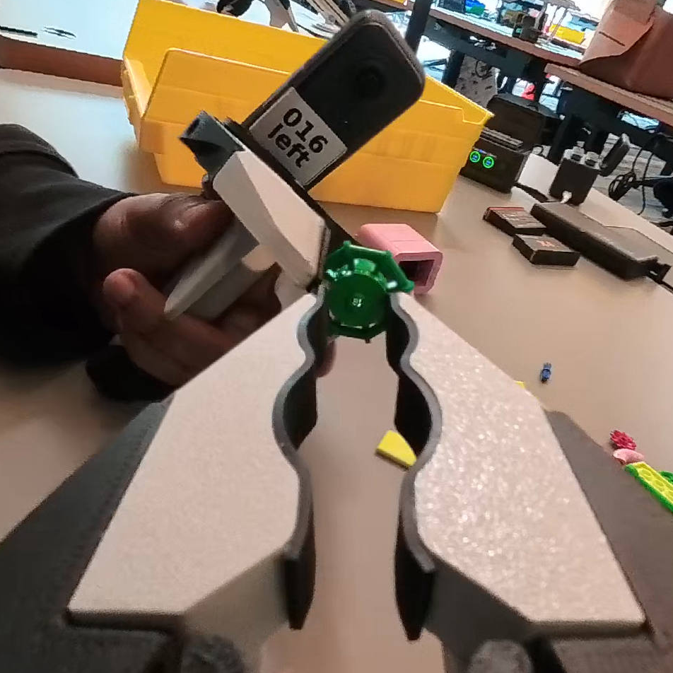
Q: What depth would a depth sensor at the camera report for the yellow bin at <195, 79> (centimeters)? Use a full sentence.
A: Along the camera's viewing axis, the yellow bin at <195, 79> is 41.1 centimeters out.
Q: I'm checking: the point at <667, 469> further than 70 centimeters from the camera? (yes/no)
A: No
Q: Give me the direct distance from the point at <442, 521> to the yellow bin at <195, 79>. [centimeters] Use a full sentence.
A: Between the point at <442, 521> and the yellow bin at <195, 79>, the distance is 41.0 centimeters.
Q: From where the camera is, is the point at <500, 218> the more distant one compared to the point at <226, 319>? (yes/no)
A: Yes
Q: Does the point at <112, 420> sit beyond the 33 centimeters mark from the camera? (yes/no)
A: No
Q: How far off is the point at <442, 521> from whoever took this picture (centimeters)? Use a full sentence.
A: The depth of the point at <442, 521> is 7.4 centimeters.
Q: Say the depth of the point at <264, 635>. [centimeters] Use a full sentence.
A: From the lens, the point at <264, 635> is about 7.4 centimeters away.
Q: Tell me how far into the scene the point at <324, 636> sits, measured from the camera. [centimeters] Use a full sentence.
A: The distance from the camera to the point at <324, 636> is 19.1 centimeters.
